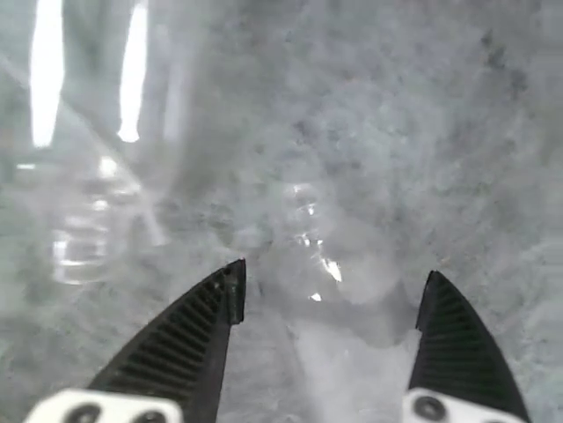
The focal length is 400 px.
depth from camera for the point at (541,409) 17.8 cm.
how far between the point at (145,52) and the point at (237,172) 4.4 cm.
For this image, determine the depth of the point at (237,172). 13.2 cm.
If you measured straight from the point at (215,23) to the point at (138,71) with a ruler, what would you get? 2.7 cm.
Is the point at (212,139) more than 16 cm from where the picture was taken? Nope.
